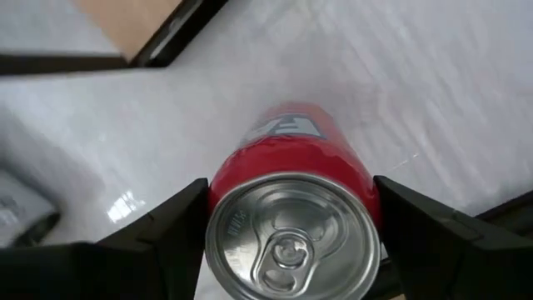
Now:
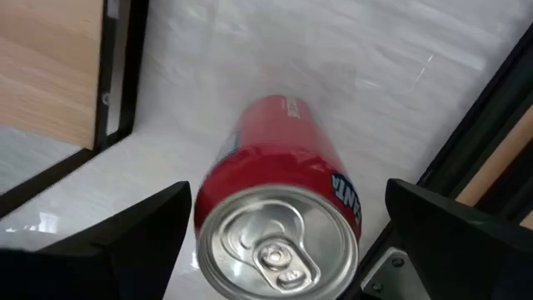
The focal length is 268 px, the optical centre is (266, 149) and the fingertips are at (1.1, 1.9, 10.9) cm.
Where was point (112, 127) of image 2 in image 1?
[155, 52]
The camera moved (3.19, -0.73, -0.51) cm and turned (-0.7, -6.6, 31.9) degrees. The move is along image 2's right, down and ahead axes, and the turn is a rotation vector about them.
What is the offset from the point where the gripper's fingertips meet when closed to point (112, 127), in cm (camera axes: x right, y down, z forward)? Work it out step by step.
In image 1: (155, 52)
Lens distortion: small
Corrected for the turn = (155, 52) rotated by (0.7, 6.6, -31.9) degrees = (155, 115)
Shift in x = 155 - 112 = 43 px
Pixels from centre = 155 - 266 = -111 px
Depth = (focal length × move right - pixels from centre × move ahead) / shift = (268 × 3.19 - (-111) × (-0.51)) / 43 = (854.92 - 56.61) / 43 = 798.31 / 43 = 18.6 cm
Right of the camera = (x - centre x) × depth / focal length = (112 - 266) × 18.6 / 268 = -10.7 cm
Down from the camera = (y - centre y) × depth / focal length = (127 - 149) × 18.6 / 268 = -1.5 cm
From the fingertips = (right, down, depth) - fingertips = (-10.7, -1.5, 18.6) - (1.1, 1.9, 10.9) = (-11.8, -3.4, 7.7) cm
Between the fingers? no
